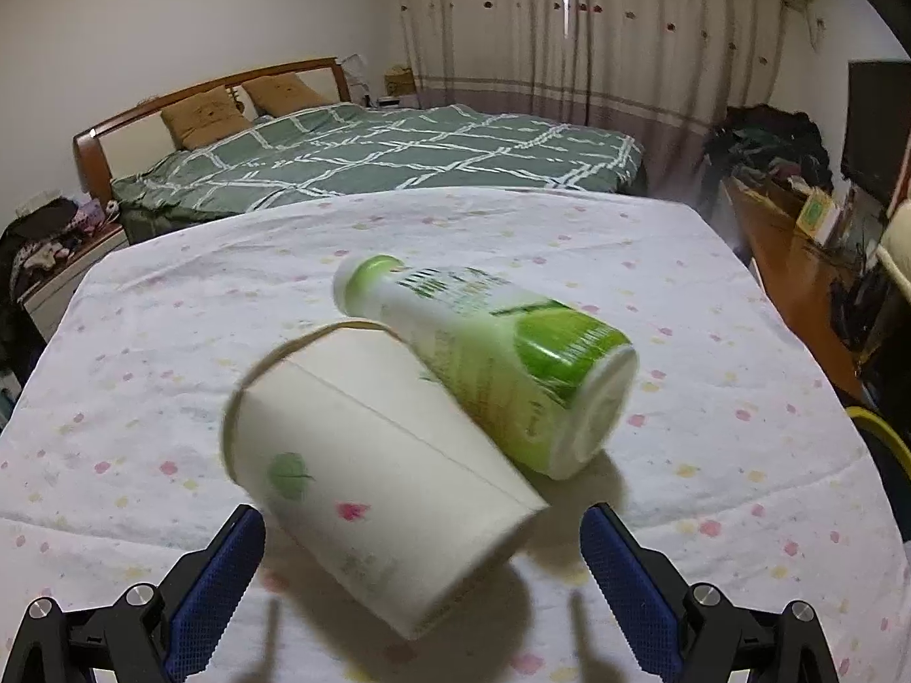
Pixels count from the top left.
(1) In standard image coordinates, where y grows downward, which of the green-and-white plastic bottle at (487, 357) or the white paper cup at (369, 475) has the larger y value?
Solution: the white paper cup
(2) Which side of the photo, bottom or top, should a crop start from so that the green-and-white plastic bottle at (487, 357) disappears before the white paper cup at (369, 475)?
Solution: top
